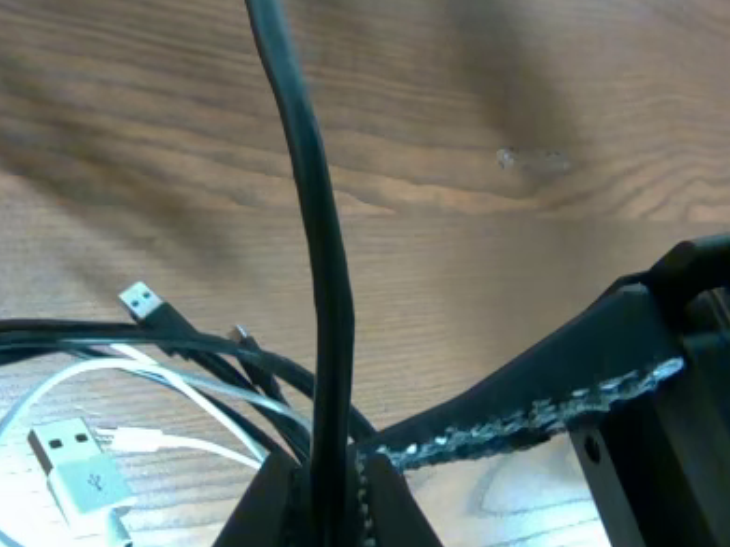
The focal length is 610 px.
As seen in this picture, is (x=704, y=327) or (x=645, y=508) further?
(x=645, y=508)

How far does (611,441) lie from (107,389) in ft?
0.790

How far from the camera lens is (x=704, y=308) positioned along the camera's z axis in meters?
0.136

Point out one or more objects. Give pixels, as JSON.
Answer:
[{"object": "black cable", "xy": [295, 142]}]

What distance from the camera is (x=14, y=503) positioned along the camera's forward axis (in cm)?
27.7

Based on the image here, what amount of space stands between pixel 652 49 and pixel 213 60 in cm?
44.2

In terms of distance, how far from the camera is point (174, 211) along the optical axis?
1.051 ft

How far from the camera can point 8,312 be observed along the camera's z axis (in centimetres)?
27.5

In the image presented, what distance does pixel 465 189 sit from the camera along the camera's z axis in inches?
17.46

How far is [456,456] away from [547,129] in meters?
0.411

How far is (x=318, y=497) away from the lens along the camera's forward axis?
0.276ft

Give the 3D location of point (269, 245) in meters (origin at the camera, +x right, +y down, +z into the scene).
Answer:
(-0.056, -0.016, 0.354)

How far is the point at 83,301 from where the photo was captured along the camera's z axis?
0.294 metres

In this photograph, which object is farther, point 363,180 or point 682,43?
point 682,43

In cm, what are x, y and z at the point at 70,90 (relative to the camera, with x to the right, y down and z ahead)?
(-14.6, -9.0, 28.9)

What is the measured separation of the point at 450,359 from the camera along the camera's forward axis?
43.6cm

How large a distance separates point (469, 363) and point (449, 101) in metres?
0.188
